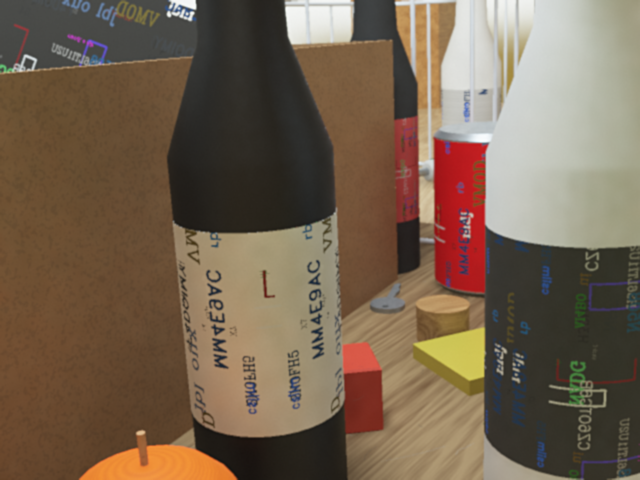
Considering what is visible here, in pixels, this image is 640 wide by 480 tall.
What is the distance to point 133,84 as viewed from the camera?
316 millimetres

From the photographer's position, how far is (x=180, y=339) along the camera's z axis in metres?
0.357

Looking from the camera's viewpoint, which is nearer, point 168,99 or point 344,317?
point 168,99

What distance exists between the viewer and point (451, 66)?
778mm

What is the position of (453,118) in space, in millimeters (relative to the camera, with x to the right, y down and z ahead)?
(135, -122, 789)

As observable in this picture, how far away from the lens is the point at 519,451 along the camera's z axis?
25.3cm

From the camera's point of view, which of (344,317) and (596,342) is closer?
(596,342)

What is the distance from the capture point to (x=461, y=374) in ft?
1.292

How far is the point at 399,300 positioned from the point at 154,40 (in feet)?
0.740

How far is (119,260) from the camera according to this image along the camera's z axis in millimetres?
318

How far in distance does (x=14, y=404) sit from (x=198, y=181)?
10.5 centimetres

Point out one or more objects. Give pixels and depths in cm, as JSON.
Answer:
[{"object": "key", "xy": [389, 302], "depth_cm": 51.6}]

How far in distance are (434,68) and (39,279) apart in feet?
4.975

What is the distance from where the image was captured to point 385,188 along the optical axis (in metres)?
0.540

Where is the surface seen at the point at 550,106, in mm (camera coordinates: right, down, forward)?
(66, -38, 225)

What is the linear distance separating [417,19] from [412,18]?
1124 mm

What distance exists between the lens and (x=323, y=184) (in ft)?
0.888

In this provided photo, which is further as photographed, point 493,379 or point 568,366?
point 493,379
